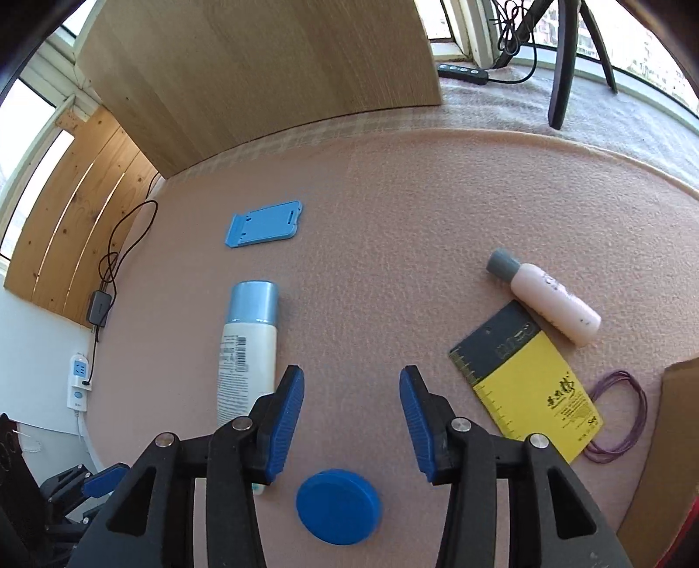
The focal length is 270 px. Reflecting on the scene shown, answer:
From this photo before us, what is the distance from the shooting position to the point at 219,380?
15.9cm

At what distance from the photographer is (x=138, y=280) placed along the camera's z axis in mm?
323

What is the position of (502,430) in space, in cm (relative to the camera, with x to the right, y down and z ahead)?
(7.7, 6.5, 11.1)

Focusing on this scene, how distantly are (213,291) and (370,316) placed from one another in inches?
6.15

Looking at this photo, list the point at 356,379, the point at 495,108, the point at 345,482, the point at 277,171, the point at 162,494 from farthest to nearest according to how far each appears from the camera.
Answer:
the point at 277,171 → the point at 495,108 → the point at 356,379 → the point at 345,482 → the point at 162,494

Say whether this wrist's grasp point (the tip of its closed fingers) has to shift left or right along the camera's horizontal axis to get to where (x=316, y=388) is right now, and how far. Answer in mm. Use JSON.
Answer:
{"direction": "left", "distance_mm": 22}

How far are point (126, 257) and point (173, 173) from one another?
19.3 centimetres

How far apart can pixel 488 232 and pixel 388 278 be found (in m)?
0.07

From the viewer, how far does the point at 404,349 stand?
0.482ft

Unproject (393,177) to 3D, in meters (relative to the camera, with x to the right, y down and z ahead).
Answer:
(0.033, -0.097, 0.190)

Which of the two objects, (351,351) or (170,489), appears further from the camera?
(351,351)

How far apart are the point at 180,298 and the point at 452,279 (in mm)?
264

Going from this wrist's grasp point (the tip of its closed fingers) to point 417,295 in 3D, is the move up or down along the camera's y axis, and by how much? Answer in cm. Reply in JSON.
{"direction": "up", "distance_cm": 4.1}

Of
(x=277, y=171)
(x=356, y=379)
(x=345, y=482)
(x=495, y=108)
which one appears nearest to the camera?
(x=345, y=482)

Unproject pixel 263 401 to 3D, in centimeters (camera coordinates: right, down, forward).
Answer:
(-3.2, 3.6, 9.1)

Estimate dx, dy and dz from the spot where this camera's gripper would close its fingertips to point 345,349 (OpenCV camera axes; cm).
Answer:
(-0.4, -0.9, 3.1)

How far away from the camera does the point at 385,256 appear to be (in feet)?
0.56

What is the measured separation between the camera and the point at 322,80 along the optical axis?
21.0cm

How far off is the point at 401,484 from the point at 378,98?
1.059 feet

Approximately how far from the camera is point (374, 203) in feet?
0.61

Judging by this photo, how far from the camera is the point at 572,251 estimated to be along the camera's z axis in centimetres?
12.1

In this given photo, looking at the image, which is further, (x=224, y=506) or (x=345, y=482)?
(x=345, y=482)

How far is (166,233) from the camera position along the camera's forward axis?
0.33 m

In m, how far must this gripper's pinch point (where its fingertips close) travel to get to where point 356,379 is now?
0.02

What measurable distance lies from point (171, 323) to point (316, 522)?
0.24 m

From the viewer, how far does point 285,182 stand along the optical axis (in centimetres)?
24.0

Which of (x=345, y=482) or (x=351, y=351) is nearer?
(x=345, y=482)
